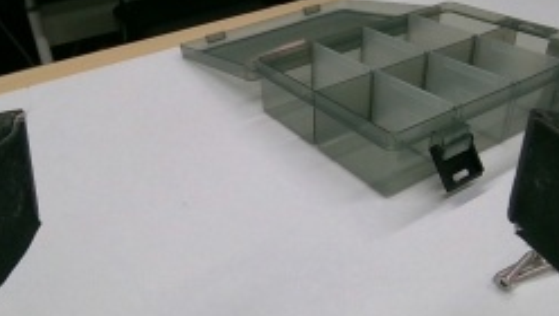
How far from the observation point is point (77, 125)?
0.351 metres

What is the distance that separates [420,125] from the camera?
0.838ft

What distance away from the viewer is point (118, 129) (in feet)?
1.131

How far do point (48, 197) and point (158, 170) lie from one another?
0.066 meters

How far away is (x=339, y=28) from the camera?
18.82 inches

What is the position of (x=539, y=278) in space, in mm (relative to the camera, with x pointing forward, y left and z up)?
(224, -112, -52)

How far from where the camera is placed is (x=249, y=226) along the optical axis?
0.256 m

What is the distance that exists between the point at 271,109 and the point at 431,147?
0.126 metres

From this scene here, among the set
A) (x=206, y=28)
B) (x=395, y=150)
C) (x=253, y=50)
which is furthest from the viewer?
(x=206, y=28)

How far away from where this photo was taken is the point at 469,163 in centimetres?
27.1

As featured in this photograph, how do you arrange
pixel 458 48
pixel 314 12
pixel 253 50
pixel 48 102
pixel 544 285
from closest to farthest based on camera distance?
1. pixel 544 285
2. pixel 458 48
3. pixel 48 102
4. pixel 253 50
5. pixel 314 12

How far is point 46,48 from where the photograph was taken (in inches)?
61.66

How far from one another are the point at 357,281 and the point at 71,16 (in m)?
1.631

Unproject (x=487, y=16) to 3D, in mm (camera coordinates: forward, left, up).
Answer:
(393, -163, 112)

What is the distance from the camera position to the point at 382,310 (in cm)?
21.2

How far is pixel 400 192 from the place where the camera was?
27.6cm

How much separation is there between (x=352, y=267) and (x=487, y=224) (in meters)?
0.075

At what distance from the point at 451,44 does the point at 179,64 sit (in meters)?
0.232

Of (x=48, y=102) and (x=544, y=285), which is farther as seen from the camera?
(x=48, y=102)

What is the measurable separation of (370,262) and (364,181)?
2.48 inches

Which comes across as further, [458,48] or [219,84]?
[219,84]

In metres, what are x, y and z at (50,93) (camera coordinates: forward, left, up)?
(0.398, 0.194, 0.054)

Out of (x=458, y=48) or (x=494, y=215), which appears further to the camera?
(x=458, y=48)
